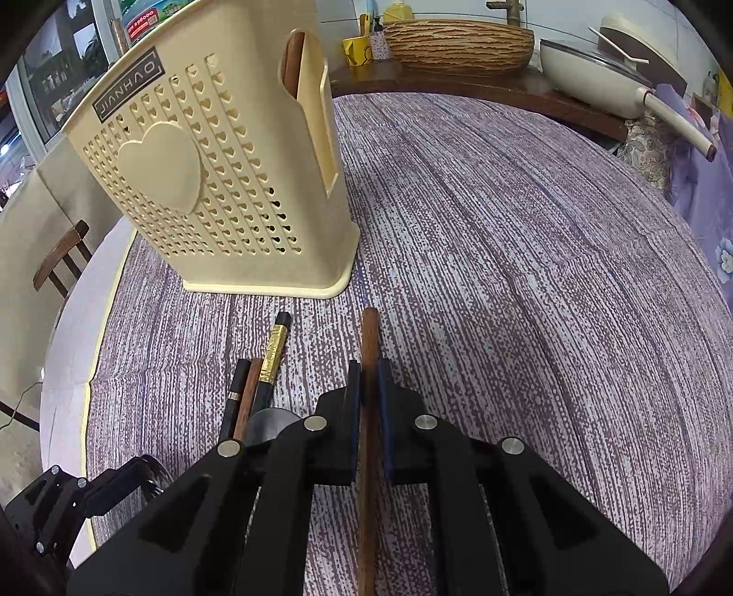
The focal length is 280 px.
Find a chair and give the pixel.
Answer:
(59, 251)

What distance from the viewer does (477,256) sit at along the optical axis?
0.529 ft

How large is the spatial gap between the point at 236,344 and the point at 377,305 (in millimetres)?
84

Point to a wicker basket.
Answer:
(458, 41)

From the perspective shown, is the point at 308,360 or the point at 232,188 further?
the point at 308,360

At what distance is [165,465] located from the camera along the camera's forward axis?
0.354ft

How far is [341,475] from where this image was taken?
64 mm

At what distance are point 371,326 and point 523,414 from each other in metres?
0.09

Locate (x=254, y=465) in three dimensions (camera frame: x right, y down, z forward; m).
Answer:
(-0.032, 0.049, 0.066)

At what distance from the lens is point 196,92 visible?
61 millimetres

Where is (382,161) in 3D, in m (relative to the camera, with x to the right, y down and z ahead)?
(0.014, -0.123, 0.237)

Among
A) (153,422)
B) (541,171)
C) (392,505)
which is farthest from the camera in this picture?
(541,171)

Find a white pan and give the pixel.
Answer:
(595, 74)

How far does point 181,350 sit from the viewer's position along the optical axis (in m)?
0.15

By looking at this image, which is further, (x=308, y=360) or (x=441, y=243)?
(x=441, y=243)

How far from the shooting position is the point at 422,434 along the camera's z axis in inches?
2.87

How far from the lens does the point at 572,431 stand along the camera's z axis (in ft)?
0.31

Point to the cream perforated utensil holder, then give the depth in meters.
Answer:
(220,183), 0.097 meters

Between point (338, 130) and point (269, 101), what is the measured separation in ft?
0.89

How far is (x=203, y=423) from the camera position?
12.2cm

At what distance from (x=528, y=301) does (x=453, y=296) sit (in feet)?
0.14

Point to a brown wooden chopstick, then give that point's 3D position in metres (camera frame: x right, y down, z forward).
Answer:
(369, 334), at (0.001, 0.019, 0.136)
